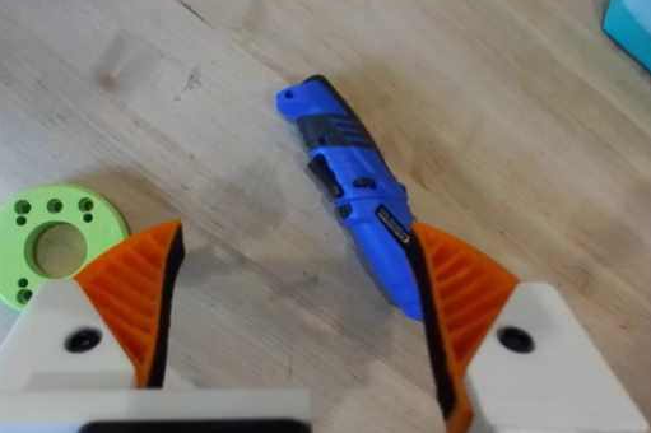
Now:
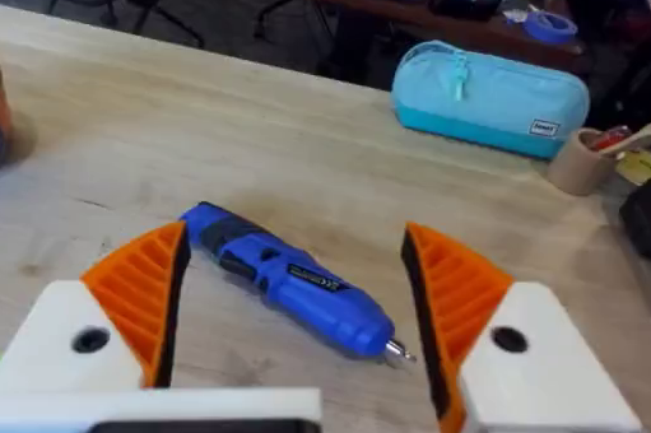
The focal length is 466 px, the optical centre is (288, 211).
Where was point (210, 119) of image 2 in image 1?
out of view
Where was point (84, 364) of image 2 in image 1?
on the gripper
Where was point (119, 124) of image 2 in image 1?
out of view
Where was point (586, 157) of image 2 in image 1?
out of view
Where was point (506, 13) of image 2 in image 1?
out of view
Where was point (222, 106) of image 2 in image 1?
out of view
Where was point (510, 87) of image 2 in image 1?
out of view
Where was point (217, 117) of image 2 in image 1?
out of view
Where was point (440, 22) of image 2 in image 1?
out of view
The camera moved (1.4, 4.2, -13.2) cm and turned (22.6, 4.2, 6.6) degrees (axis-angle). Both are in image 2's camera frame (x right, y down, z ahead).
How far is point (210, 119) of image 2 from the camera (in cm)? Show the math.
Match in image 1: out of view, so can't triangulate
Estimated depth ≈ 55.2 cm
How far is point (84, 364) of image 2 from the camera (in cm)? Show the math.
Match in image 1: it moves with the camera, so can't triangulate
Estimated depth ≈ 10.9 cm
